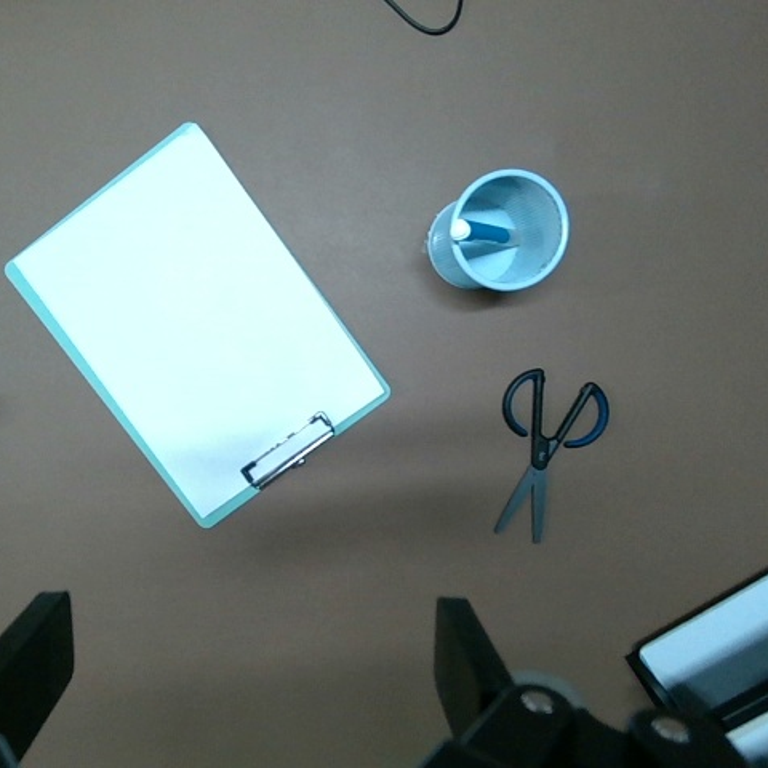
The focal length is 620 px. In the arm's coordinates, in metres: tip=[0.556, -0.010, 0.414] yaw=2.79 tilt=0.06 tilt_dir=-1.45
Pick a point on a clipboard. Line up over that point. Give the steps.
Clipboard: pixel (165, 284)
Going straight down, the gripper lands at: (295, 422)
Offset right in the image ≈ -0.117 m
Offset up in the image ≈ 0.128 m
Image right, in the arm's axes = (cos(yaw), sin(yaw)) = (cos(2.79), sin(2.79)) = (-0.939, 0.344)
Image up, in the arm's axes = (-sin(yaw), cos(yaw)) = (-0.344, -0.939)
Move = offset right × image right + offset up × image up = -0.117 × (-0.939, 0.344) + 0.128 × (-0.344, -0.939) = (0.066, -0.160) m
Target = tip + move = (0.556, -0.010) + (0.066, -0.160) = (0.622, -0.170) m
Length of the move = √(0.066² + (-0.160)²) = 0.173 m
Already lined up (within 0.02 m)? 0.173 ≥ 0.02, so no
